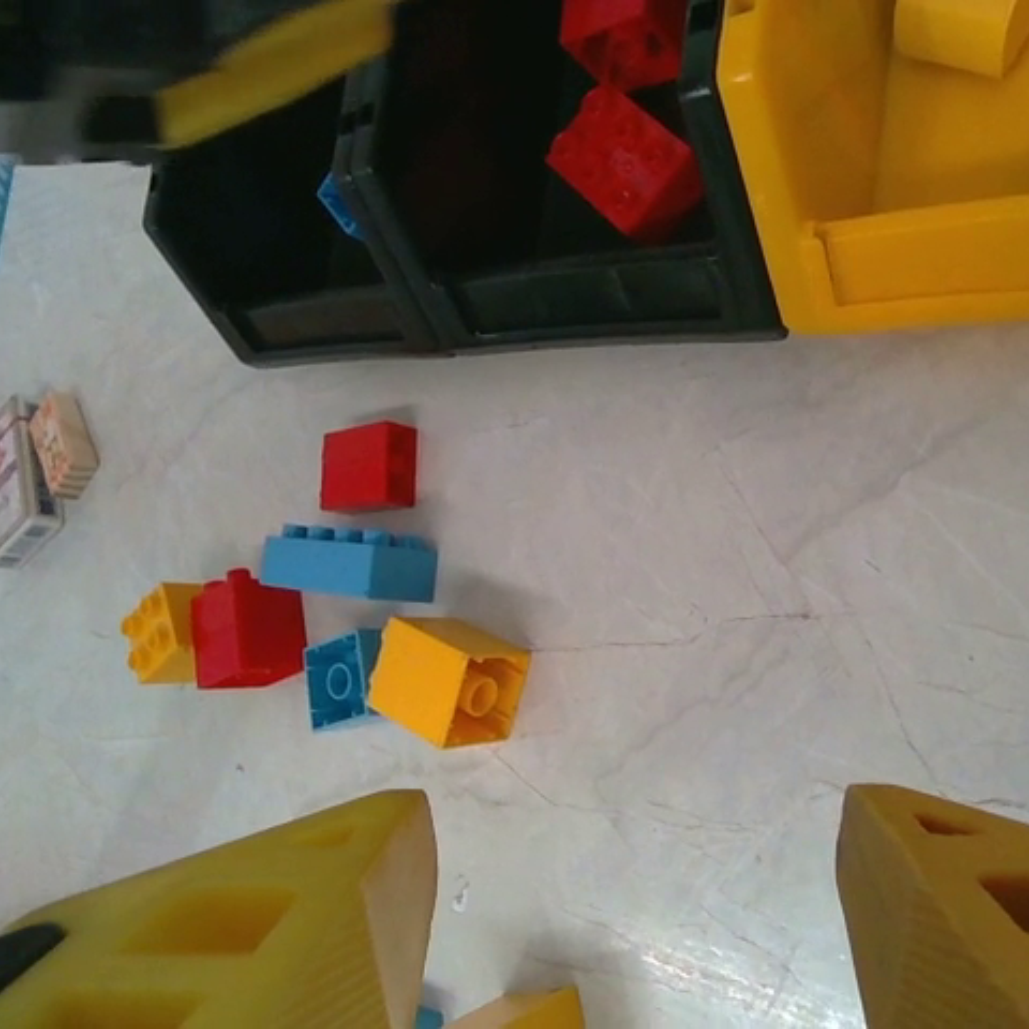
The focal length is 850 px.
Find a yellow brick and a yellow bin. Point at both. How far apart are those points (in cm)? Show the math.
Yellow brick: pixel (446, 680), depth ≈ 26.6 cm
Yellow bin: pixel (899, 172), depth ≈ 23.3 cm
Difference across the image ≈ 19.8 cm
Depth difference = 26.6 - 23.3 = 3.3 cm
Straight-line distance = sqrt(difference across the image^2 + depth difference^2) = sqrt(19.8^2 + 3.3^2) = 20.1 cm
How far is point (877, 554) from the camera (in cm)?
22.8
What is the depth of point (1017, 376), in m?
0.21
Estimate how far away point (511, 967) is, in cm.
27.6
